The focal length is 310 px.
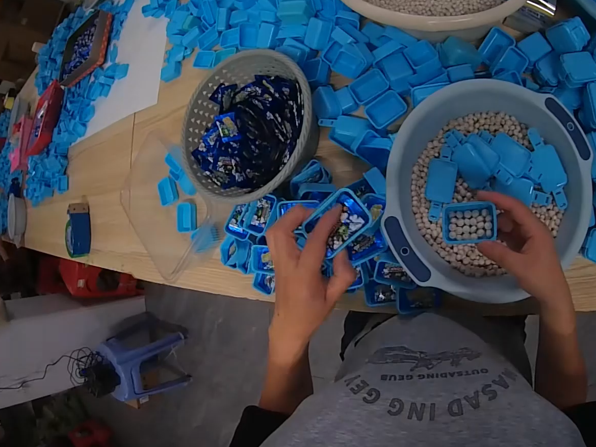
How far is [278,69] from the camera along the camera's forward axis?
441mm

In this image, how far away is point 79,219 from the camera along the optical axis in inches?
32.40

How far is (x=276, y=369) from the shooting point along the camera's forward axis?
330 mm

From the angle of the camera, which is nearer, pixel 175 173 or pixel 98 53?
pixel 175 173

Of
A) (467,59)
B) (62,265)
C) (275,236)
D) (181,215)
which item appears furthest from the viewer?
(62,265)

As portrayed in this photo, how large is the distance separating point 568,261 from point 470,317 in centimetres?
16.5

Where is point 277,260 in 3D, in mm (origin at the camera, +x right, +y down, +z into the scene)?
(-18, 33, 278)

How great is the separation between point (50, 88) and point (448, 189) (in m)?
1.688

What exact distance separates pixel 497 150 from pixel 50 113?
145.3 cm

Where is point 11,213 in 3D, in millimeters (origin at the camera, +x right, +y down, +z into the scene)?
(-1848, -57, 1381)

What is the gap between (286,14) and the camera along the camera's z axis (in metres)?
0.442

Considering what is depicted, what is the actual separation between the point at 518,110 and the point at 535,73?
0.095 metres

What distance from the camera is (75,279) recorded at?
1456mm

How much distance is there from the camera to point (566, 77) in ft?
0.819

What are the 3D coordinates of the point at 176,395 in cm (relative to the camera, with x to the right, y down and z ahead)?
(-82.7, 116.9, 178.6)

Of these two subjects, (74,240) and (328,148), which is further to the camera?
(74,240)

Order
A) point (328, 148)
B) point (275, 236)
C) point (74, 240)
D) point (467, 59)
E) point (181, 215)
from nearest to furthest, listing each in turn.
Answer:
point (275, 236), point (467, 59), point (328, 148), point (181, 215), point (74, 240)

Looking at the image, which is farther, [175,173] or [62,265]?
[62,265]

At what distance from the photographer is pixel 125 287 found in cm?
175.1

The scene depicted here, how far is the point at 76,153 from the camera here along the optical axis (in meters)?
0.937

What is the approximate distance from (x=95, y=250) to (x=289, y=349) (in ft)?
2.775

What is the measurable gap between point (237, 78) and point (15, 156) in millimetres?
1770

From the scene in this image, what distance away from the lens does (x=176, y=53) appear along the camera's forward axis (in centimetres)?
64.5
